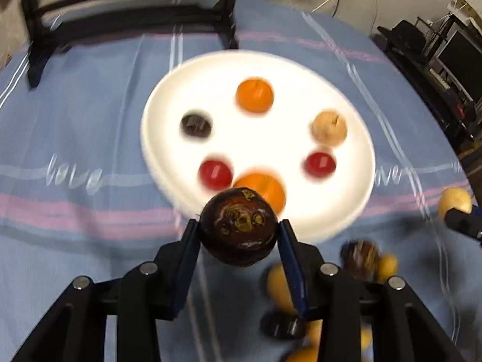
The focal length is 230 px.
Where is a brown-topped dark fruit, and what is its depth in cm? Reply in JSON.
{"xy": [238, 223], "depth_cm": 11.0}
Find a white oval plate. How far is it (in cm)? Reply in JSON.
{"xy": [276, 141], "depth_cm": 26.0}
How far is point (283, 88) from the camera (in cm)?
30.4
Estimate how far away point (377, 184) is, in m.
0.259
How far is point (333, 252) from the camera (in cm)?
20.5
